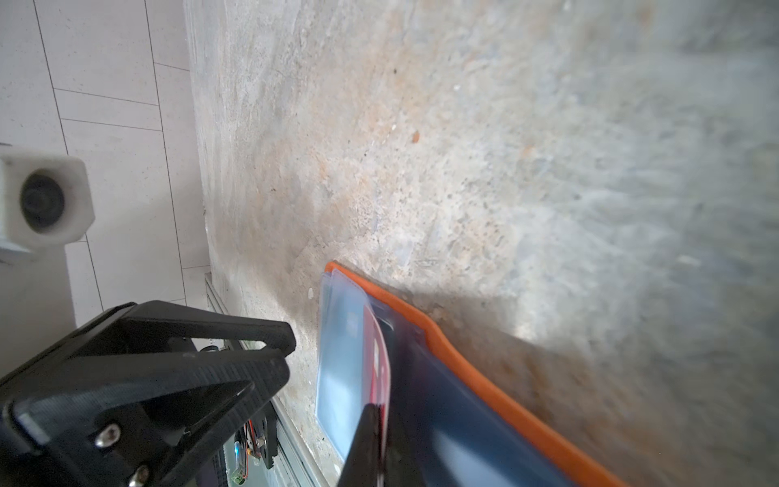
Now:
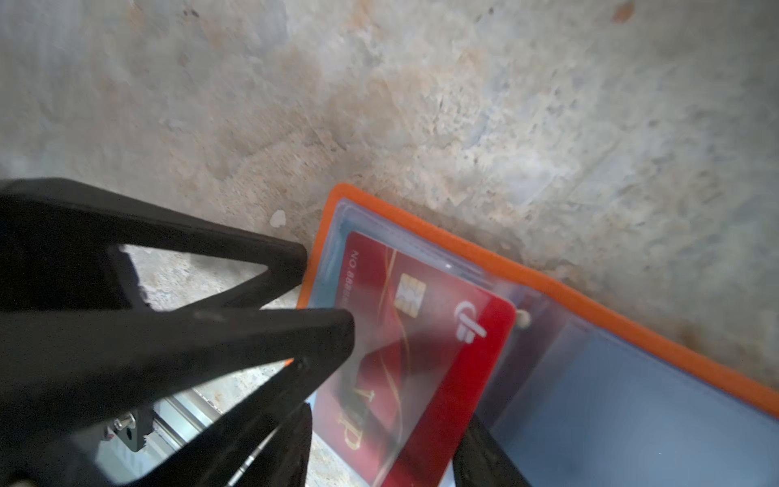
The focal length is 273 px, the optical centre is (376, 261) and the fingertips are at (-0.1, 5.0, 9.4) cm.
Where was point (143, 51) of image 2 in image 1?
[261, 212]
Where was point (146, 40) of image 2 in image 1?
[262, 206]
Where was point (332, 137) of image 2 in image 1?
[322, 240]
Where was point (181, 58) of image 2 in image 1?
[272, 211]
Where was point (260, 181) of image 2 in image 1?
[302, 271]
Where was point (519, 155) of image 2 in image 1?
[395, 232]
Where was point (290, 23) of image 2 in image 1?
[301, 184]
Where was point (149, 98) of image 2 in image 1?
[264, 234]
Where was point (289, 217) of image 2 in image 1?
[314, 291]
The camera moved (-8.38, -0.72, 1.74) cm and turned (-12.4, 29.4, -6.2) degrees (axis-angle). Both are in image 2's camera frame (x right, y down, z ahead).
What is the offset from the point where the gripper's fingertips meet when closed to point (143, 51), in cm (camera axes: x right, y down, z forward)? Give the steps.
In image 1: (261, 212)
Lens distortion: small
With the camera's turn undone = (261, 212) rotated by (12.4, -29.4, 6.2) degrees = (11, 69)
Shift in x = 11 - 143 = -132 px
Pixels from centre = 11 - 376 = -365 px
Depth = (focal length * move right - pixels from centre * move ahead) / shift = (273 * (-8.38) - (-365) * 1.74) / (-132) = (-2287.74 - (-635.1)) / (-132) = -1652.64 / (-132) = 12.5 cm
Right of the camera ≈ -10.6 cm
Down from the camera ≈ -9.0 cm
From the fingertips = (right, down, depth) - fingertips = (-10.6, -9.0, 12.5) - (-0.1, 5.0, 9.4) = (-10.5, -14.0, 3.1) cm
If I closed now, would that point be between the fingertips? no
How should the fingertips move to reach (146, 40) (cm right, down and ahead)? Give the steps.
In image 1: (262, 206)
Lens distortion: small
With the camera's turn undone = (262, 206) rotated by (12.4, -29.4, 6.2) degrees = (13, 59)
Shift in x = 13 - 146 = -133 px
Pixels from centre = 13 - 376 = -363 px
Depth = (focal length * move right - pixels from centre * move ahead) / shift = (273 * (-8.38) - (-363) * 1.74) / (-133) = (-2287.74 - (-631.62)) / (-133) = -1656.12 / (-133) = 12.5 cm
Right of the camera ≈ -10.5 cm
Down from the camera ≈ -9.5 cm
From the fingertips = (right, down, depth) - fingertips = (-10.5, -9.5, 12.5) - (-0.1, 5.0, 9.4) = (-10.4, -14.5, 3.1) cm
If I closed now, would that point be between the fingertips? no
